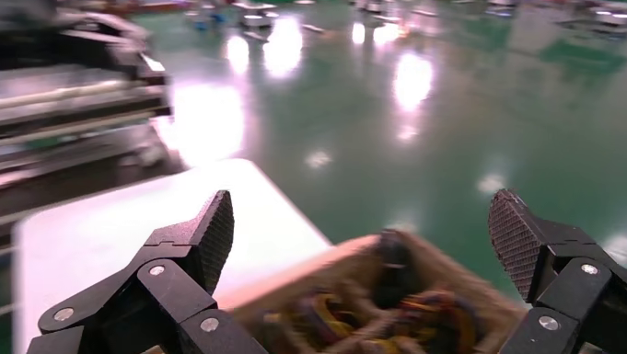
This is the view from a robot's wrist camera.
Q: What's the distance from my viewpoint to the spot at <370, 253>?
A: about 18.6 in
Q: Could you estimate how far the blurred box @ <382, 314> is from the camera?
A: about 16.5 in
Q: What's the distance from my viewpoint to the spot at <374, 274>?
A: about 18.8 in
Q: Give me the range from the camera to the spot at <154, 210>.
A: about 37.9 in
